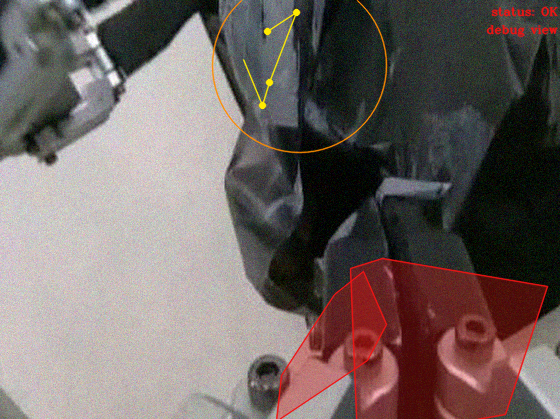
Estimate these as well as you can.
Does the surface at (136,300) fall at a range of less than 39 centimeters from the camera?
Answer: no
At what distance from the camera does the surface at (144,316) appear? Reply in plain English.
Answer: The picture puts the surface at (144,316) at a depth of 60.2 centimeters.
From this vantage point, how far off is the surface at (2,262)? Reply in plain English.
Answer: The picture puts the surface at (2,262) at a depth of 65.8 centimeters.
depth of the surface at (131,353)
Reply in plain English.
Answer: The camera is separated from the surface at (131,353) by 63.9 centimeters.
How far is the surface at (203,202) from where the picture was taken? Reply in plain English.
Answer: From where the picture was taken, the surface at (203,202) is about 50.3 centimeters away.
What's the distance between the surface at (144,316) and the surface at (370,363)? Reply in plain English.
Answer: A straight line from the surface at (144,316) to the surface at (370,363) would be 55.2 centimeters long.
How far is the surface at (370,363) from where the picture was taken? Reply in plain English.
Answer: Along the camera's viewing axis, the surface at (370,363) is 8.6 centimeters out.
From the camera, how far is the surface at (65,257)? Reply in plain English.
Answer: The camera sees the surface at (65,257) at a depth of 61.1 centimeters.
